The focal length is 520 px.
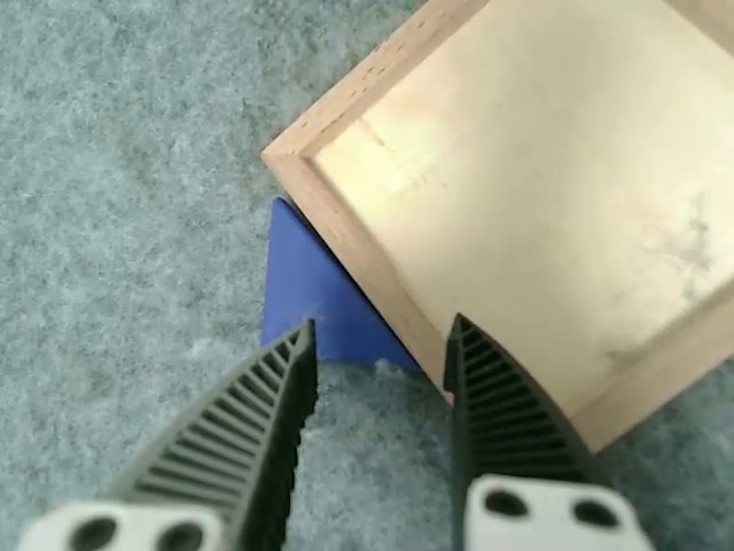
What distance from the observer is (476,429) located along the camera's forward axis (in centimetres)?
8.7

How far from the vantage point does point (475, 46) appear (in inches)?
5.59

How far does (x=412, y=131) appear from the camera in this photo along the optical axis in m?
0.15

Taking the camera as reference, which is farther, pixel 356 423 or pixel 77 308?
pixel 77 308

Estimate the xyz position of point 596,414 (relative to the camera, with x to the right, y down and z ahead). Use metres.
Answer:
(0.058, 0.035, 0.126)

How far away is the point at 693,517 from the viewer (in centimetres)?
12.3

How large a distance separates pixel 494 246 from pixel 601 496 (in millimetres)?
77

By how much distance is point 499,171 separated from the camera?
0.456 feet

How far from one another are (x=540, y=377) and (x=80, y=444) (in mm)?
142

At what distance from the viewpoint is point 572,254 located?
133mm

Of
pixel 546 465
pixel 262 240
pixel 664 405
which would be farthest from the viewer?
pixel 262 240

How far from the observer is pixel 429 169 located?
0.14 meters

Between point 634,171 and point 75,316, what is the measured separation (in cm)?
17.2

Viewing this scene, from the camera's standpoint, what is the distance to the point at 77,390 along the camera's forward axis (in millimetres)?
169

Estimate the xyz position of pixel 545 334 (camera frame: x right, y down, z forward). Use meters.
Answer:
(0.048, 0.016, 0.133)

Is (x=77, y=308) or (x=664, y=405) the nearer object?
(x=664, y=405)

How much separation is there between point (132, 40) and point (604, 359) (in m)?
0.17

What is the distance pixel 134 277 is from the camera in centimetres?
16.7

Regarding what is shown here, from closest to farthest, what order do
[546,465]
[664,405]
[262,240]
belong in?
[546,465]
[664,405]
[262,240]

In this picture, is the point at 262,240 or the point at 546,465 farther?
the point at 262,240

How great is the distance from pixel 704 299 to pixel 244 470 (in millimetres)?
112

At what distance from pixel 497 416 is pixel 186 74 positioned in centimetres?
14.3

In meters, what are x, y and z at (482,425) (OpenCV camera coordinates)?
(0.021, 0.026, 0.088)
